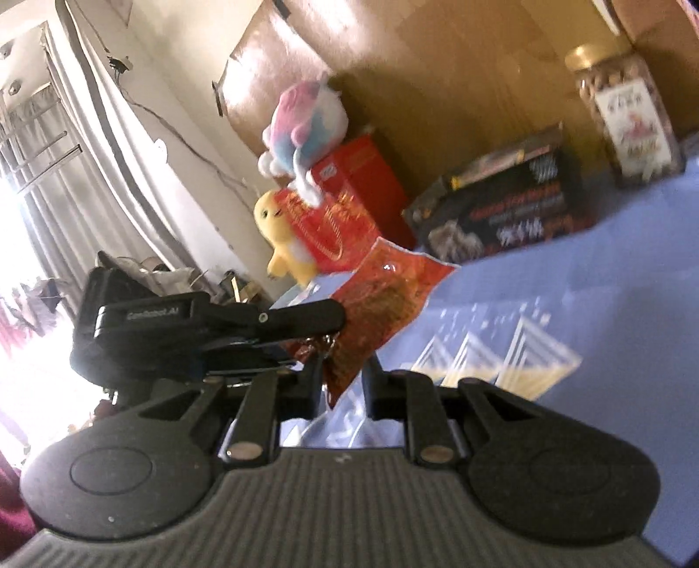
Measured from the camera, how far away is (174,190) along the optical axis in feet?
2.751

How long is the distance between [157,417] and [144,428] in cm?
1.1

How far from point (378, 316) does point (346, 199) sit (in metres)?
0.357

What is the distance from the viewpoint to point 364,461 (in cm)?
5.4

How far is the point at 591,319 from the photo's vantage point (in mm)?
158

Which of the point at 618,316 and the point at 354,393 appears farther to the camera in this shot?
the point at 354,393

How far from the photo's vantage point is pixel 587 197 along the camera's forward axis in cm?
22.8

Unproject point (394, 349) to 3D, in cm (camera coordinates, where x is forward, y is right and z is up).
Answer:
(28.8, 4.9, -6.3)

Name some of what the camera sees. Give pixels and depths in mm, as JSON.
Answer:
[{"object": "pastel plush toy", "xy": [302, 122], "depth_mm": 435}, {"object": "red gift bag", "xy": [349, 205], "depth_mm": 486}]

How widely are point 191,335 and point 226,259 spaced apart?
2.619 ft

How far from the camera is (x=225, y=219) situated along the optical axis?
83.5 cm

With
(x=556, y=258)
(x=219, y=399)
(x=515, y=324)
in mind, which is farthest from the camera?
(x=556, y=258)

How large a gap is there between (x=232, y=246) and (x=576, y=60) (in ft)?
2.742

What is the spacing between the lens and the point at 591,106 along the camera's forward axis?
21.8 cm

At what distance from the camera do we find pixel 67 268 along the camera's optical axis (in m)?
1.426

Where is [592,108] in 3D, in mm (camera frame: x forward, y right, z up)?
(218, 253, 172)

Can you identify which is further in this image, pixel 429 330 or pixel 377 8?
pixel 377 8

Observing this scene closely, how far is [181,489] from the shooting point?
0.042 metres
